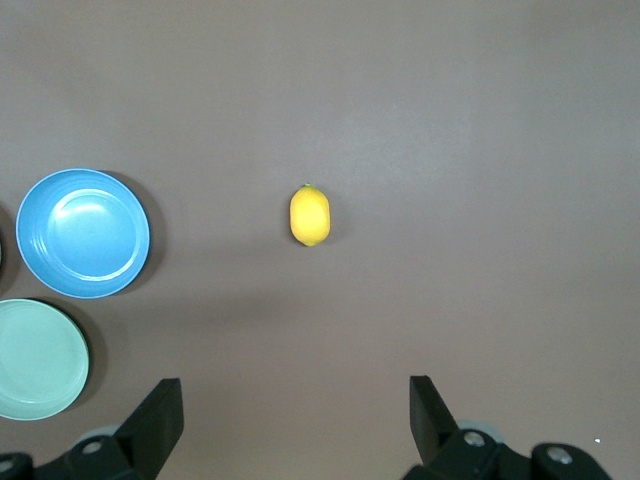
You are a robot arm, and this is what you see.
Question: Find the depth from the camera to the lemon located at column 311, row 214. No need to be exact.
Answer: 55 cm.

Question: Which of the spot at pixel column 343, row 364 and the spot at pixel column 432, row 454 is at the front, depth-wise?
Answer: The spot at pixel column 432, row 454.

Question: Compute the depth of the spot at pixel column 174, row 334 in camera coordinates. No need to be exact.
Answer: 63 cm.

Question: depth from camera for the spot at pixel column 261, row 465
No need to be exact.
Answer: 66 cm.

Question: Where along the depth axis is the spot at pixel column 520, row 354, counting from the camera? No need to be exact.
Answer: 65 cm.

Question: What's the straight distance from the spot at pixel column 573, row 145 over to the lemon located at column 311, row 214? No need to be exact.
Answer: 43 cm.

